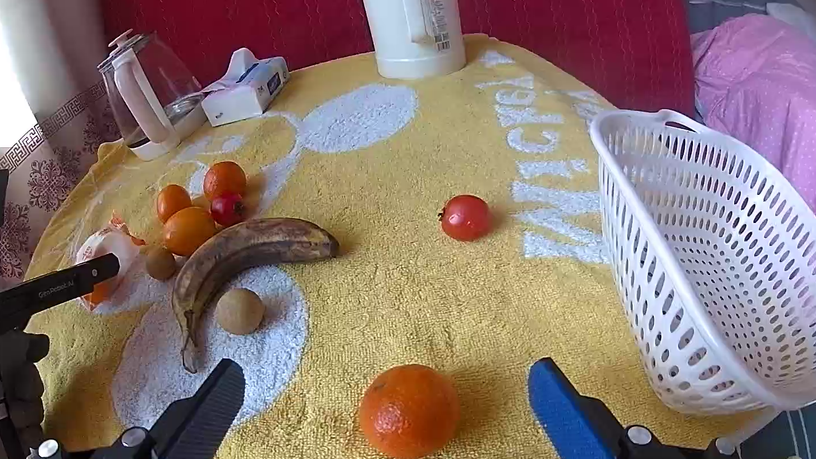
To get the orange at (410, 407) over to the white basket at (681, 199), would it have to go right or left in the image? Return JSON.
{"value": "right"}
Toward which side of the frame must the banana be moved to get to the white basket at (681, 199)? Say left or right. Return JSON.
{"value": "right"}
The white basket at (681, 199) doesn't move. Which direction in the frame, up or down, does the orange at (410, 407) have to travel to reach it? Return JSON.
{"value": "up"}
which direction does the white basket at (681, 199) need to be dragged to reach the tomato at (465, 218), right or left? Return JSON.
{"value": "left"}
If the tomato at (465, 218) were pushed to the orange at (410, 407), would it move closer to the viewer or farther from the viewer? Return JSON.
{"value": "closer"}
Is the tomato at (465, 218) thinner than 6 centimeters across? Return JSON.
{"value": true}
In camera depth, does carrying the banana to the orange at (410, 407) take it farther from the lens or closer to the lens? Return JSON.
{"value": "closer"}
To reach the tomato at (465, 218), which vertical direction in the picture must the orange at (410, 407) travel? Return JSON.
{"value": "up"}
